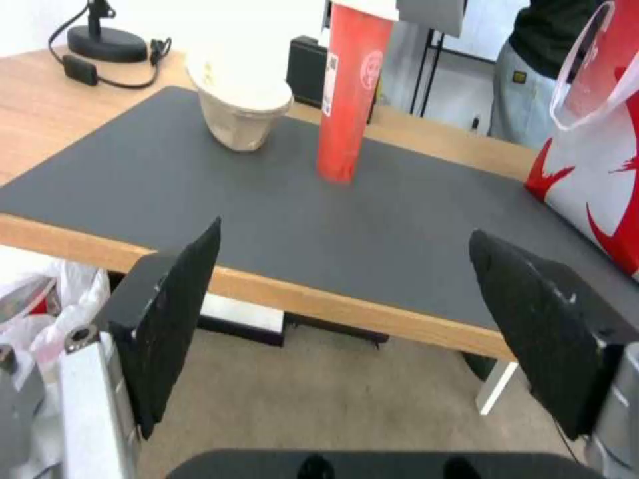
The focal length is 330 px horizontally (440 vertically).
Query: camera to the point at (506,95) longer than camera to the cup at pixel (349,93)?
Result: yes
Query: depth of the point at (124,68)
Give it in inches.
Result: 25.6 in
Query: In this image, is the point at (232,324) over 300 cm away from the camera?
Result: no
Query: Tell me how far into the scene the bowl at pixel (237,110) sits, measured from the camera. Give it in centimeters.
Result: 41.0 cm
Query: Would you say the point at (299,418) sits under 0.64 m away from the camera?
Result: no
